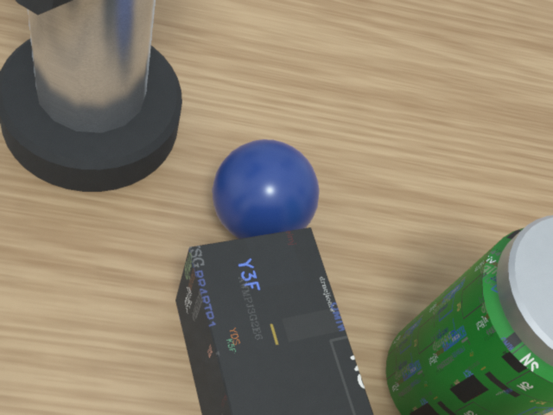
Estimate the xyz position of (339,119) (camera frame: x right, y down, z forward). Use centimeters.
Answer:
(4.7, -6.5, 53.0)

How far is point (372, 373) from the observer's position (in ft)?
1.440

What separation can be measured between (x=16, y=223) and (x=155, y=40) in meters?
0.177

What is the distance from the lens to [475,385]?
0.348m

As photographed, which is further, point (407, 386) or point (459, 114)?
point (459, 114)

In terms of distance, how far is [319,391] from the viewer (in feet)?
1.136

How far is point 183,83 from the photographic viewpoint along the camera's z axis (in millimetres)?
515

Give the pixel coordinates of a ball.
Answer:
(265, 189)

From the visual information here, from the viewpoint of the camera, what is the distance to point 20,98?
1.435ft

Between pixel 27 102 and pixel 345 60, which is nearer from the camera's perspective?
pixel 27 102

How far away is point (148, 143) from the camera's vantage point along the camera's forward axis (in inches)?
17.40

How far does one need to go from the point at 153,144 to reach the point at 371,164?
16.3 centimetres

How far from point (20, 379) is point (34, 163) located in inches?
5.07

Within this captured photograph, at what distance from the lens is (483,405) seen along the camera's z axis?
357 mm

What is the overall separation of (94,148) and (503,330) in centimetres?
25.7

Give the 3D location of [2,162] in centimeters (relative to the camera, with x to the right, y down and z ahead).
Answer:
(-17.4, -2.8, 45.3)

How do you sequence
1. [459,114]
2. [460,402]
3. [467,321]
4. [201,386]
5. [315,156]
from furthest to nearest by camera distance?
1. [459,114]
2. [315,156]
3. [201,386]
4. [460,402]
5. [467,321]

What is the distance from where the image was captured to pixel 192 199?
1.542 ft
